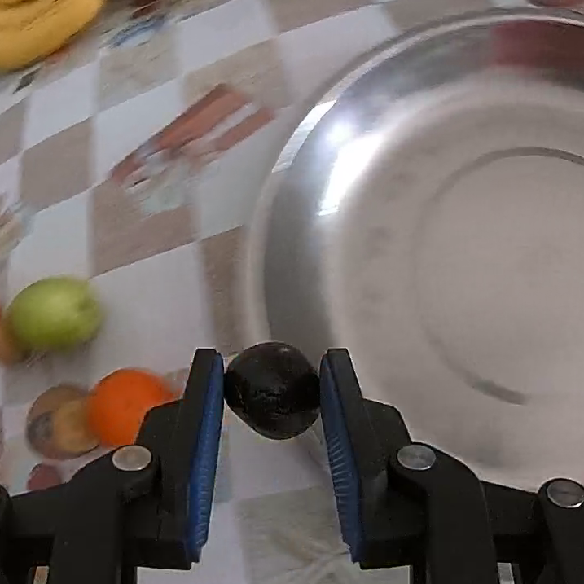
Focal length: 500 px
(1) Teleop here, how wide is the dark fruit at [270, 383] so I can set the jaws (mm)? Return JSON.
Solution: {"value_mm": 26}
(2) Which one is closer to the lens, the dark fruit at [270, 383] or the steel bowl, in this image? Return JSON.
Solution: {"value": "dark fruit"}
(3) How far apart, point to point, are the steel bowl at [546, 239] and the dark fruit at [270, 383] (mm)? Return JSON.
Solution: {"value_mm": 138}
